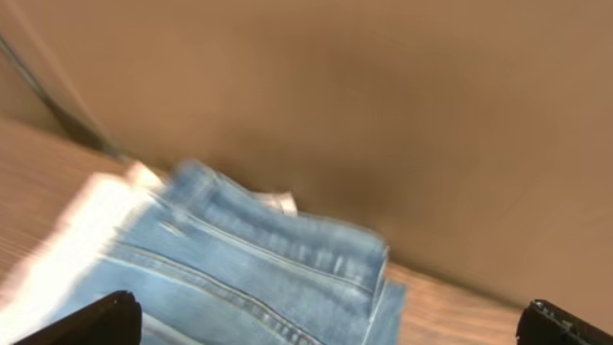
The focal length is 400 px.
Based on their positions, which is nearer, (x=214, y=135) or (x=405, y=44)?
(x=405, y=44)

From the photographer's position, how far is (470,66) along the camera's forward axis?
0.18 m

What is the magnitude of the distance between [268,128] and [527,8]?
0.19m

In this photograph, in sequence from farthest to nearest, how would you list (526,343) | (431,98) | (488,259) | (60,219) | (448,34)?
(60,219) → (488,259) → (431,98) → (448,34) → (526,343)

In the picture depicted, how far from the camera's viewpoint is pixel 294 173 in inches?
12.95

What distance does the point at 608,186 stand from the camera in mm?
201

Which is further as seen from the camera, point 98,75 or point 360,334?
point 98,75

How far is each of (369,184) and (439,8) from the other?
152 millimetres

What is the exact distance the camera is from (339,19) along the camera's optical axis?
192 millimetres

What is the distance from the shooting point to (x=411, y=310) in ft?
1.17

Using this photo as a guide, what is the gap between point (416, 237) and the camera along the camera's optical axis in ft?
1.07

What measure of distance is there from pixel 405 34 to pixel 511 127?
73 mm

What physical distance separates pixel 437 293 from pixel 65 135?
1.600 feet

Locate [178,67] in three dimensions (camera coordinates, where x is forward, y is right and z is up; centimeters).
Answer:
(28.4, -8.8, 7.2)

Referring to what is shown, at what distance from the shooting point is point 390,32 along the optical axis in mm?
186

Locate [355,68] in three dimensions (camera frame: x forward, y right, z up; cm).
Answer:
(21.3, 2.6, 5.5)

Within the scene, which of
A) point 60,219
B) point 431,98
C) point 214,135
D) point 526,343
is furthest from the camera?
point 60,219

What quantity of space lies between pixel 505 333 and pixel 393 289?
12.5 cm

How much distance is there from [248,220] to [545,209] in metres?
0.20

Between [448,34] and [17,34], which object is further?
[17,34]

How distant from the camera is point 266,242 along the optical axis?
0.958 feet

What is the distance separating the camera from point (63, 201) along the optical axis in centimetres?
41.0

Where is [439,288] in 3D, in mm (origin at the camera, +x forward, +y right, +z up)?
(367, 124, -108)
